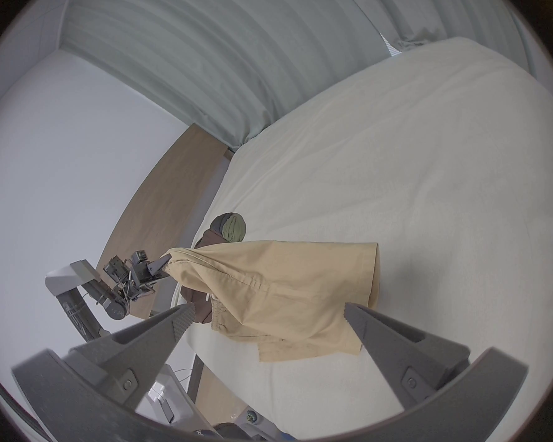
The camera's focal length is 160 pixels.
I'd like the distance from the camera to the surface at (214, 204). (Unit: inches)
40.2in
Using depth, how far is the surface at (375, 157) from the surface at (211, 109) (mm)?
1304mm
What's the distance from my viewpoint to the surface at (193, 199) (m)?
1.079m
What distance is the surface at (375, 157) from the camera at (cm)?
35.3cm
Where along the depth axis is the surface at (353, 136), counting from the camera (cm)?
44.6cm
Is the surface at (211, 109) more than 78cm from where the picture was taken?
yes
